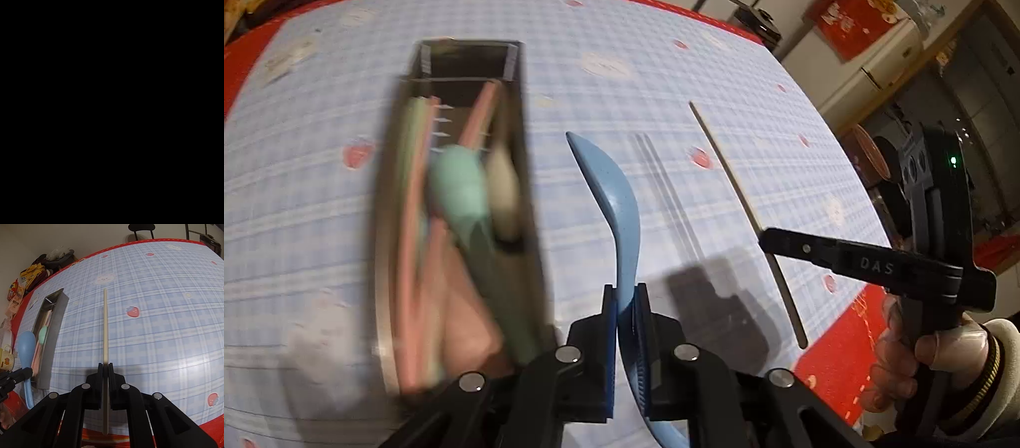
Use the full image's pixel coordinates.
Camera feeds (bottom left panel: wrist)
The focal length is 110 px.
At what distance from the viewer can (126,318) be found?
204 mm

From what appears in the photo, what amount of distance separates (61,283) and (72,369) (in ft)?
1.171

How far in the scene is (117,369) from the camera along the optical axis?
0.568 feet

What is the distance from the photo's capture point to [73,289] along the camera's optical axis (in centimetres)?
31.4

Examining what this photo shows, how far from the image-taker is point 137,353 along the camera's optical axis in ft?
0.567

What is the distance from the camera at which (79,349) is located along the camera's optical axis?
21.4 cm

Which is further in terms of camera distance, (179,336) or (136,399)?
(179,336)

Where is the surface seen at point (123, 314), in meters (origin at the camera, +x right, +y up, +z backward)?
(0.023, 0.044, -0.210)

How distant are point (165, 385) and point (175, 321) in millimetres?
112

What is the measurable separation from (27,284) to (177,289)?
1.003 m

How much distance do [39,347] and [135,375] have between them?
259 millimetres

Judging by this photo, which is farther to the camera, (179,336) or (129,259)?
(129,259)

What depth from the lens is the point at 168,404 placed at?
0.056m

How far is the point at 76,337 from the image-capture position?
0.229 meters

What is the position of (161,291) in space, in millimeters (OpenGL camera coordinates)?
(110, 98, -200)

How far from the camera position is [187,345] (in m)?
0.146

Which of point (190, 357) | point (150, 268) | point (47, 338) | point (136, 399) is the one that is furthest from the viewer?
point (150, 268)
